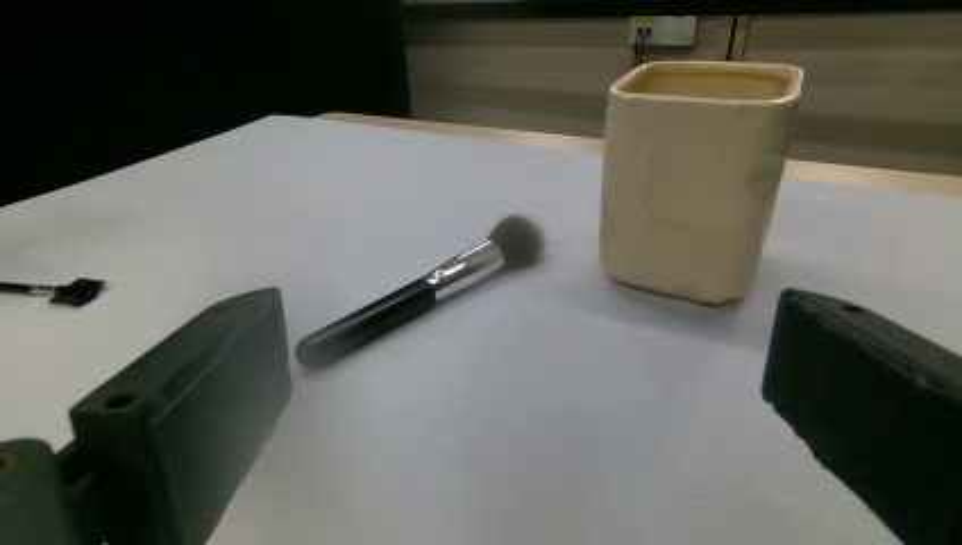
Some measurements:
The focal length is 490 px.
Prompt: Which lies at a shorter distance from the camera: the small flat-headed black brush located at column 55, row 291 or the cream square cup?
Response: cream square cup

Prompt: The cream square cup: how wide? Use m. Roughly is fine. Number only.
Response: 0.08

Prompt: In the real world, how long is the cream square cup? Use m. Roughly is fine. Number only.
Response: 0.13

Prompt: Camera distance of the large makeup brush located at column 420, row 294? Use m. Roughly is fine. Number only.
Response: 0.27

